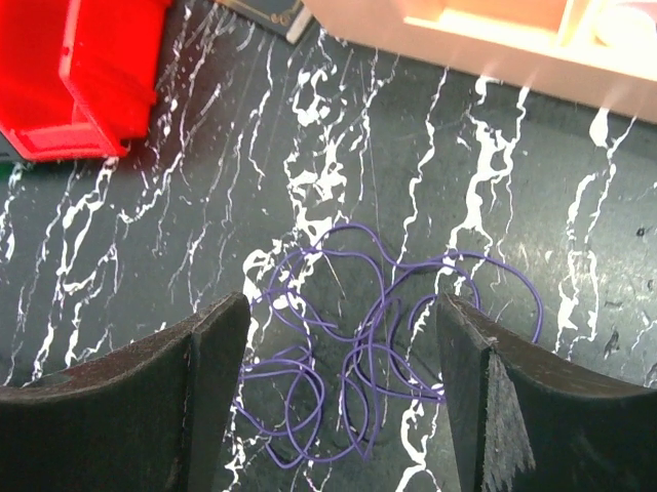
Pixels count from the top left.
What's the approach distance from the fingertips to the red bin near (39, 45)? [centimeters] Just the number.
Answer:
29.8
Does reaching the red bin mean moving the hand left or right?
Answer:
left
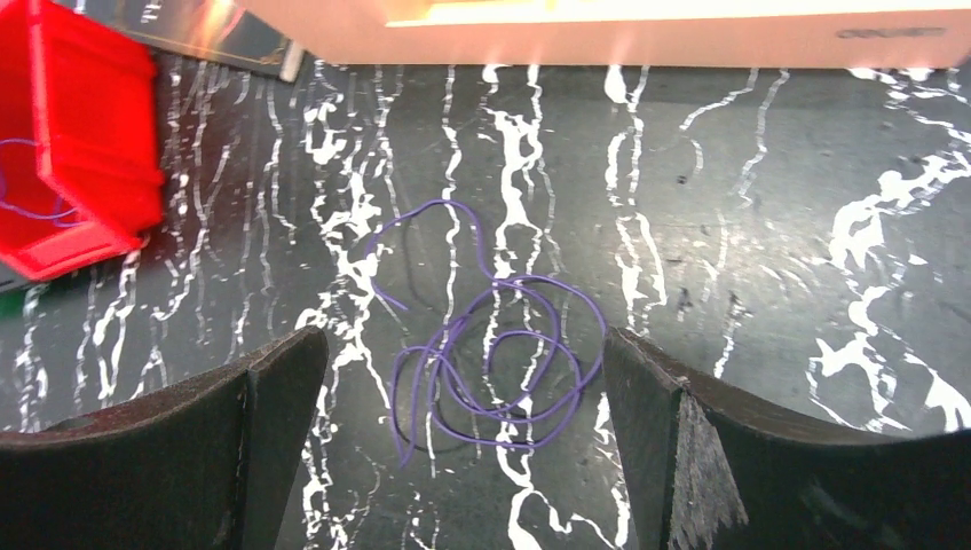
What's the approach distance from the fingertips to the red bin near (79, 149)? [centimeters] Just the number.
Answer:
19.0
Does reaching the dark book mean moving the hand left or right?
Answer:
left
